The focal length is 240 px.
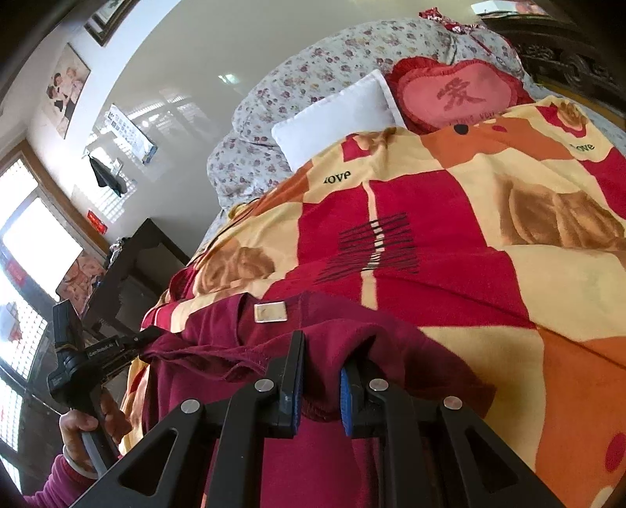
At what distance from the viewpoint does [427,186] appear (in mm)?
280

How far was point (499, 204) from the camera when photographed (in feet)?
0.651

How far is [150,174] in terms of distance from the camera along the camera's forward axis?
1.225 m

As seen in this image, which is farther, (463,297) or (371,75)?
(371,75)

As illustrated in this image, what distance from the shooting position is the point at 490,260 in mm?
159

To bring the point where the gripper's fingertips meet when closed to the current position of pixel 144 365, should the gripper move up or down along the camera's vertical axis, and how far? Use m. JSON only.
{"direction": "down", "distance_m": 0.174}

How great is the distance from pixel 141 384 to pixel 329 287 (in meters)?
0.472

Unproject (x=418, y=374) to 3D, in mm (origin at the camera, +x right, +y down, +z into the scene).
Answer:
(65, 62, 132)

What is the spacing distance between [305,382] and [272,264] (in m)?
0.311

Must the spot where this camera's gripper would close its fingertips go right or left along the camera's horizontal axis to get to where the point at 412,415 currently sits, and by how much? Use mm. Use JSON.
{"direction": "right", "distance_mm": 28}

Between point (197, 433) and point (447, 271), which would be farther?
point (447, 271)

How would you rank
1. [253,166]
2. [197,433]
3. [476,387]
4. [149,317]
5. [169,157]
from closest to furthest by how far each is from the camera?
[197,433] → [476,387] → [149,317] → [253,166] → [169,157]

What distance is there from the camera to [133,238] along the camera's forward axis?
1368 mm

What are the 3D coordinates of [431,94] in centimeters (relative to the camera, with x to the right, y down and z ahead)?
(32.0, -49.7, 46.0)

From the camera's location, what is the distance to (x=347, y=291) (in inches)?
8.11

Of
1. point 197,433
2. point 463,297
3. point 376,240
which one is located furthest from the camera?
point 376,240

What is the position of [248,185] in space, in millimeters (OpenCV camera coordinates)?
(-258, -353, 868)

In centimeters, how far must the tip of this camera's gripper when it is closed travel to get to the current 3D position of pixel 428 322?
8.6

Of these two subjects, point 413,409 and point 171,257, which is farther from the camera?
point 171,257

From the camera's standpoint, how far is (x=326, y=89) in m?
0.600

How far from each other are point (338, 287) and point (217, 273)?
0.979 feet

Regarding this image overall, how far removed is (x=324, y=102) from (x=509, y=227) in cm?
64.8

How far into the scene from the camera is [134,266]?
1.953 meters

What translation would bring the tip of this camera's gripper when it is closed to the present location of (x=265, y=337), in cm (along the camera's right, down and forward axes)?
(-5.2, 2.7, 11.0)

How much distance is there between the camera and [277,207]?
425 mm

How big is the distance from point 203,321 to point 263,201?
0.951 ft

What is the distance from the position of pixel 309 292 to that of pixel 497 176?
0.265m
